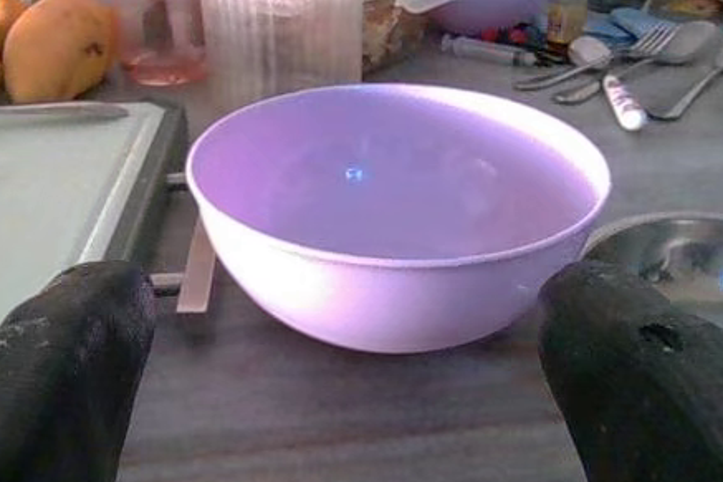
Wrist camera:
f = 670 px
the purple bowl width (real) ... 11.3 centimetres
